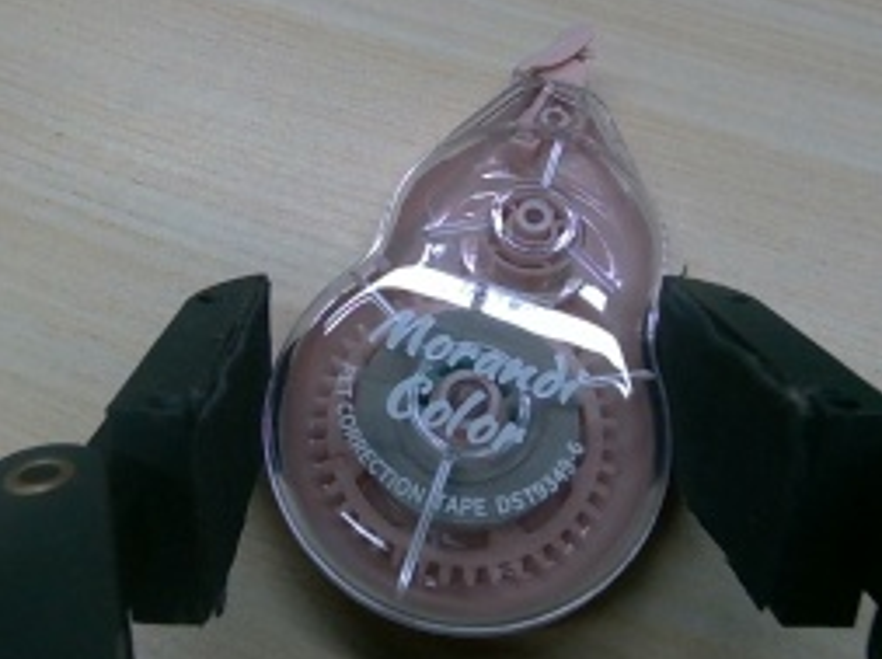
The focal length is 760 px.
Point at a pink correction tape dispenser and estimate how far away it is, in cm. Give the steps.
Pixel: (479, 388)
Opposite edges: (369, 246), (668, 470)
Size in the image = √((668 − 369)² + (470 − 246)²) = 374 px
Physical size ≈ 4.5 cm
Distance = focal length × physical size ÷ size in the image = 760 × 4.5 ÷ 374 = 9.1 cm
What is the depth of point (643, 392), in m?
0.09
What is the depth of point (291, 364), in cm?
9.2
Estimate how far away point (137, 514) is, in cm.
6.7
